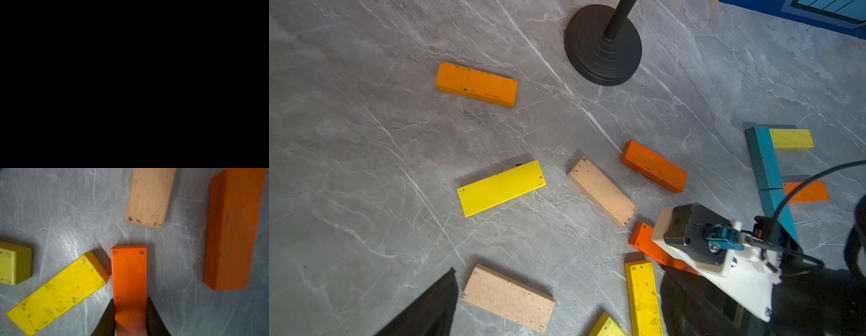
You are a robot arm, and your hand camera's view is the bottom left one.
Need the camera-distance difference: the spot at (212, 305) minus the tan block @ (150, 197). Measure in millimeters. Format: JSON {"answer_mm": 33}
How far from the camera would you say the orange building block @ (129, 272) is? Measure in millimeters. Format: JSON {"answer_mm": 76}
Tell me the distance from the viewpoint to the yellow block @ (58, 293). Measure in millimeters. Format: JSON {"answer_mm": 80}
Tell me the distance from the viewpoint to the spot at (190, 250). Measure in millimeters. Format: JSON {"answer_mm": 89}
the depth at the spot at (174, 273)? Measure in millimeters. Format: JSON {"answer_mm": 93}
